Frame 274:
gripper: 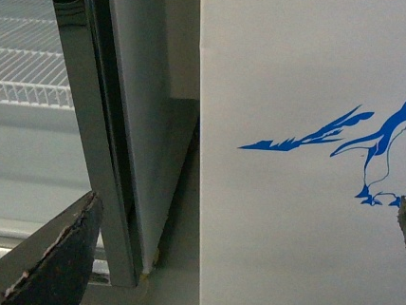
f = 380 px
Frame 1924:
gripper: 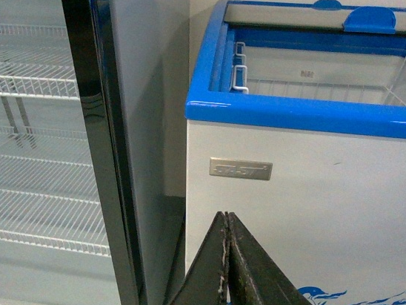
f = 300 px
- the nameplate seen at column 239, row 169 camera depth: 0.343 m
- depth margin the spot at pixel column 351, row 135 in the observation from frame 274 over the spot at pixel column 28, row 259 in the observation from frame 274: 0.234 m
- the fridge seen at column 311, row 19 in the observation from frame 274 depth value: 0.254 m
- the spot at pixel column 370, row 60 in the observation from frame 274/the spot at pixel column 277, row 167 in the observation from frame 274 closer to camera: the spot at pixel column 370, row 60 in the observation from frame 274
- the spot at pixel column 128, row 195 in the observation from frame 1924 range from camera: 0.432 m
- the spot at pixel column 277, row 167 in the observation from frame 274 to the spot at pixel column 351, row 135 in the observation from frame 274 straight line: 0.069 m
